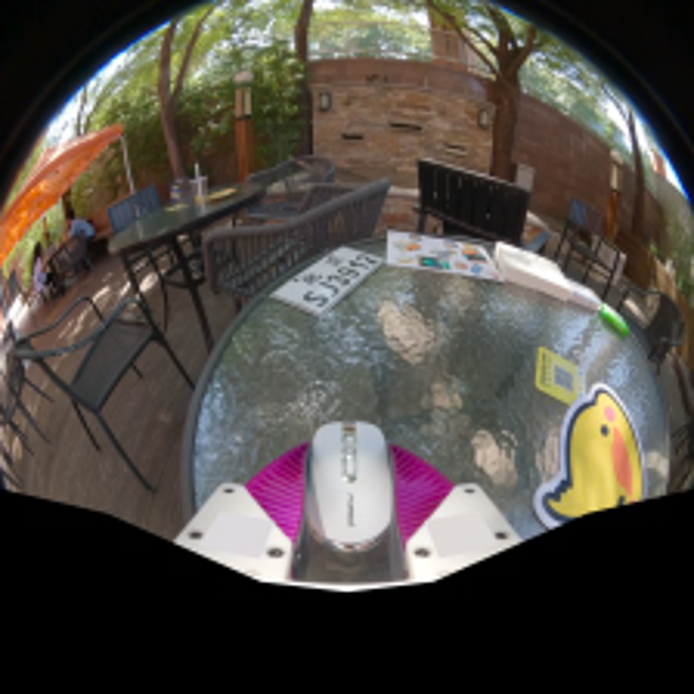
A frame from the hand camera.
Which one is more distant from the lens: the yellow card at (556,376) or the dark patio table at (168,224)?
The dark patio table.
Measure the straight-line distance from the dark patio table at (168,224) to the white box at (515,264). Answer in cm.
104.7 cm.
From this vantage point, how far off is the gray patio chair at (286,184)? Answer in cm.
187.1 cm.
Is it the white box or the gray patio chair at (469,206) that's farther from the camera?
The gray patio chair.
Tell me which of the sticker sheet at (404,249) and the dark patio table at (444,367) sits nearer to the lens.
The dark patio table.
